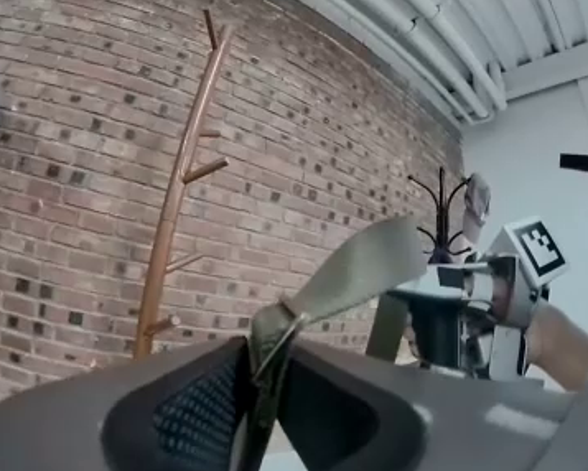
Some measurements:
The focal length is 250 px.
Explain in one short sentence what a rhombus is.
A rhombus is a flat four-sided shape whose sides are all the same length.
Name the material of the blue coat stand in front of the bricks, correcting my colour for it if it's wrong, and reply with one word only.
Brown
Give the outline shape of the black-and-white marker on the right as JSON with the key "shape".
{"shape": "square"}
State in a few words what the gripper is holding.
A greenish-grey strap or strip of fabric
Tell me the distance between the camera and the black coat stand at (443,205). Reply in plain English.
The black coat stand at (443,205) appears at a camera distance of 1054 mm.
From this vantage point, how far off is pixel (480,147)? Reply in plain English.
Looking through the camera, pixel (480,147) is about 1778 mm away.
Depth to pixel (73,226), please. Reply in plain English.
From the lens, pixel (73,226) is about 539 mm away.
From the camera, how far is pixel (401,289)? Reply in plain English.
Pixel (401,289) is at a depth of 221 mm.
